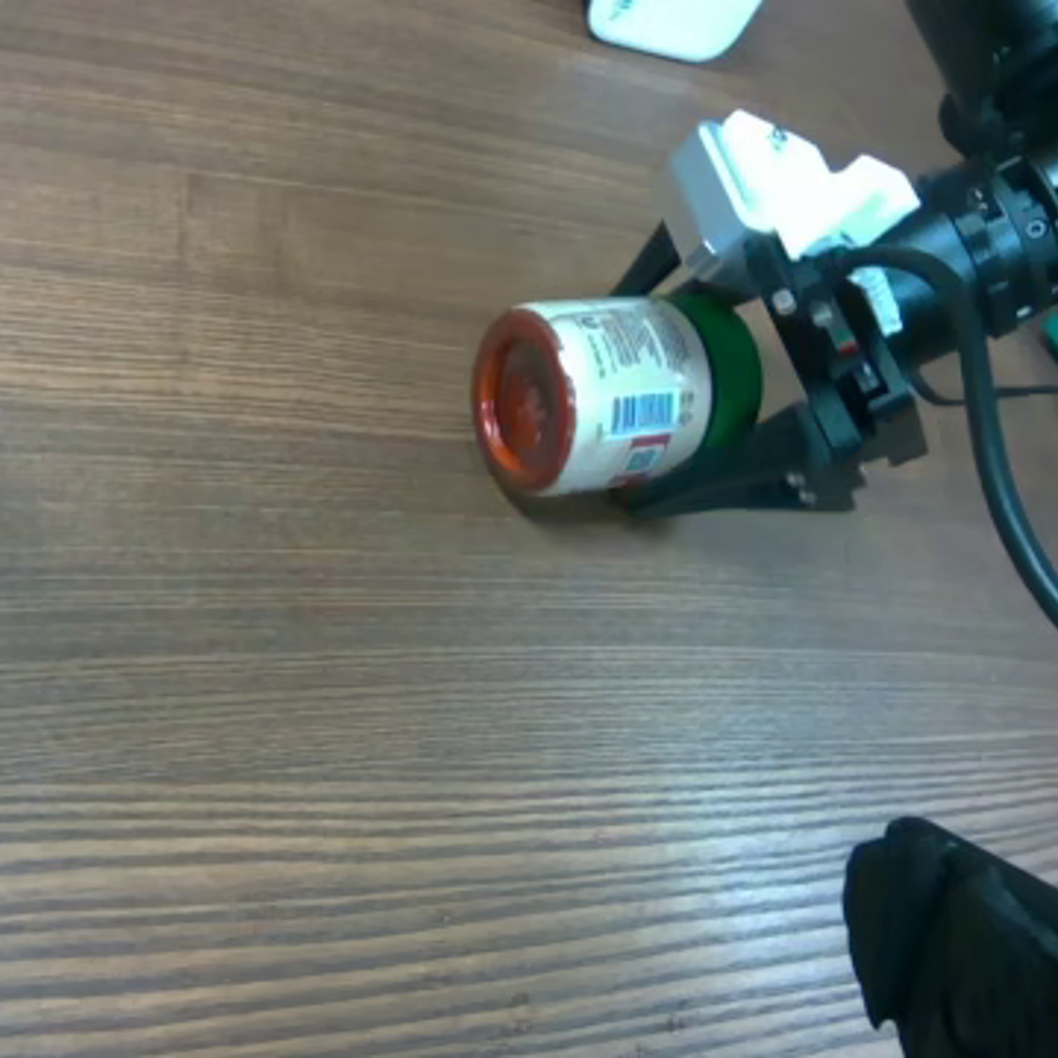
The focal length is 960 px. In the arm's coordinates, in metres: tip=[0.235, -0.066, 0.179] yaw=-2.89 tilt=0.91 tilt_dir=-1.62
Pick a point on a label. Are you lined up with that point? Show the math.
Label: pixel (636, 365)
Where the gripper would land if lowered straight down: (166, 903)
Offset right in the picture ~ 0.122 m
Offset up in the picture ~ 0.162 m
Picture right, in the arm's axes = (cos(yaw), sin(yaw)) = (cos(-2.89), sin(-2.89)) = (-0.969, -0.249)
Picture up, in the arm's axes = (-sin(yaw), cos(yaw)) = (0.249, -0.969)
Move = offset right * picture right + offset up * picture up = 0.122 * (-0.969, -0.249) + 0.162 * (0.249, -0.969) = (-0.078, -0.187) m
Goal = tip + move = (0.235, -0.066) + (-0.078, -0.187) = (0.157, -0.253) m
Distance to move = sqrt((-0.078)**2 + (-0.187)**2) = 0.203 m
Lined up (within 0.02 m)? 0.203 >= 0.02, so no
